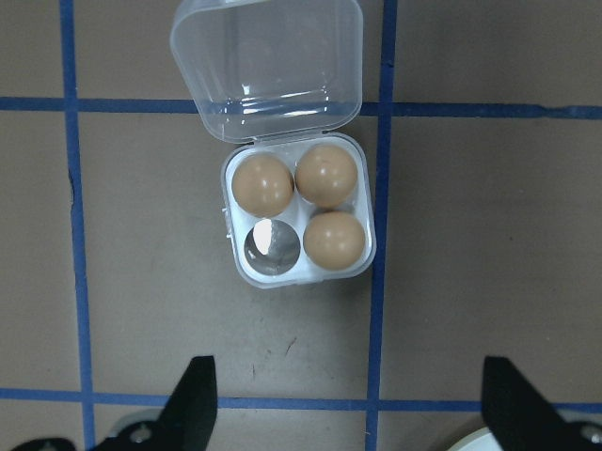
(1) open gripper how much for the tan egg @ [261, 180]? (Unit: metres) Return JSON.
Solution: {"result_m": 0.040}
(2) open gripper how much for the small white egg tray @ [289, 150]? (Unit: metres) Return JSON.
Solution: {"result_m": 0.104}
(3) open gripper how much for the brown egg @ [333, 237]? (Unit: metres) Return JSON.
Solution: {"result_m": 0.041}
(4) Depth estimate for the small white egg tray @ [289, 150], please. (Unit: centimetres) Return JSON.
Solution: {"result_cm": 30.2}
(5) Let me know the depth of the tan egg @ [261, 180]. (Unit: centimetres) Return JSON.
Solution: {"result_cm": 28.1}
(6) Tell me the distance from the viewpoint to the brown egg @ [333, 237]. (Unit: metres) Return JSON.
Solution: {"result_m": 0.286}
